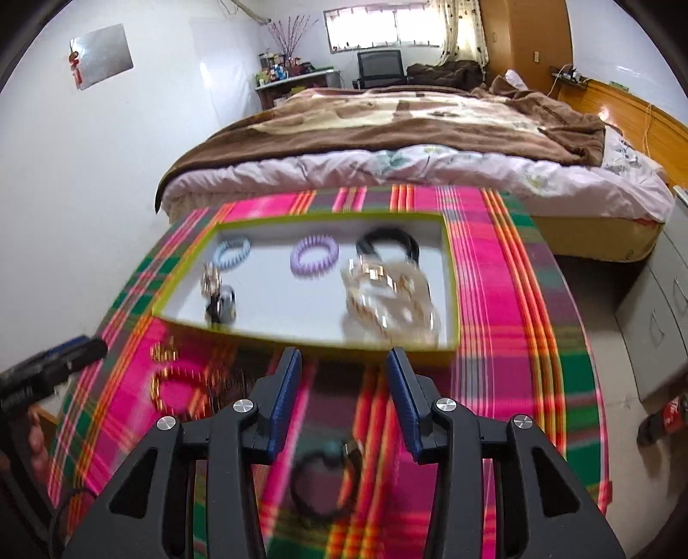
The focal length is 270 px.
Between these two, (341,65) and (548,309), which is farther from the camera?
(341,65)

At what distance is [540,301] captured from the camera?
0.631 feet

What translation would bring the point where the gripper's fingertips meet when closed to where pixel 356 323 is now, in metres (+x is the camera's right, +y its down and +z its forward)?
(0.011, -0.008, 0.083)

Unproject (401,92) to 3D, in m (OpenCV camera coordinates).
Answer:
(0.408, -1.343, 1.410)

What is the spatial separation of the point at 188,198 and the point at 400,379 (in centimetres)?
86.8

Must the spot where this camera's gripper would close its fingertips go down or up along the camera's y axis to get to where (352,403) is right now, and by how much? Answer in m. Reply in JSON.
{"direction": "down", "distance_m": 0.043}

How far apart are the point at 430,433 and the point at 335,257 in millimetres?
211

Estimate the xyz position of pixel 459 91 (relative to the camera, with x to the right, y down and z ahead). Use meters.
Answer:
(0.836, -1.401, 1.349)

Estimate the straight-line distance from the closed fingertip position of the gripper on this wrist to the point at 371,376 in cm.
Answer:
6.2

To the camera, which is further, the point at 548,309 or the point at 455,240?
the point at 455,240

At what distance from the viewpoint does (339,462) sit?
0.144m

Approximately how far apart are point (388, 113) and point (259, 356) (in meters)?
1.030

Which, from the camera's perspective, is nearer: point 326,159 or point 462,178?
point 462,178

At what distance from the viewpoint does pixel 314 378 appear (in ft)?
0.616

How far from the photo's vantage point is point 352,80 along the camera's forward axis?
2.036 metres

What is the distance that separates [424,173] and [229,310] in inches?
19.87

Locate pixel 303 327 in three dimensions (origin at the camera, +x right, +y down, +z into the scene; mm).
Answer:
(-32, 32, 219)

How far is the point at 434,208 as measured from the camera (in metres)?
0.309

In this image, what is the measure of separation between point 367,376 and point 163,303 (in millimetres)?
219

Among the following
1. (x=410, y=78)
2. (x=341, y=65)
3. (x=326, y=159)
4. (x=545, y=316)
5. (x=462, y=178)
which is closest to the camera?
(x=545, y=316)

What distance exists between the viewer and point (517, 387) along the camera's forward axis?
0.497 ft

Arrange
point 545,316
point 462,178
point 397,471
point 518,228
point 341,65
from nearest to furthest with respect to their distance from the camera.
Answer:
point 397,471
point 545,316
point 518,228
point 462,178
point 341,65

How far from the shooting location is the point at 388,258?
25.5 cm

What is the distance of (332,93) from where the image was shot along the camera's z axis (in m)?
1.453

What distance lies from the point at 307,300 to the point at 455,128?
0.825m

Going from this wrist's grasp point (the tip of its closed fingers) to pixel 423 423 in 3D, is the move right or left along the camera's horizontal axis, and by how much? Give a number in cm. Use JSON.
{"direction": "right", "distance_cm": 2.4}

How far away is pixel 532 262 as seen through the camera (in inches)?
8.82
